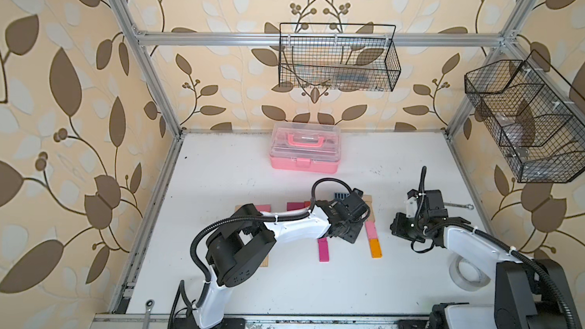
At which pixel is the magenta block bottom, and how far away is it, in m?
(324, 253), 0.883 m
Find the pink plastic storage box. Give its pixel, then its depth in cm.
(306, 147), 101.4 cm
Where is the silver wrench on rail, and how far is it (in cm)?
(149, 305), 80.3 cm
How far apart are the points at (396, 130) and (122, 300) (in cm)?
116.6
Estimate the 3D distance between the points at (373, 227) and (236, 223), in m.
0.562
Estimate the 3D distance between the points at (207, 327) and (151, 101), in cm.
82.2
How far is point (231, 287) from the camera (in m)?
0.516
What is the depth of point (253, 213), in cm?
53.0
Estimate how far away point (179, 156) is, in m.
1.153
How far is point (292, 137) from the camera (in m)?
1.048
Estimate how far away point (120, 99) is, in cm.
88.9
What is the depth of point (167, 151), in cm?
122.2
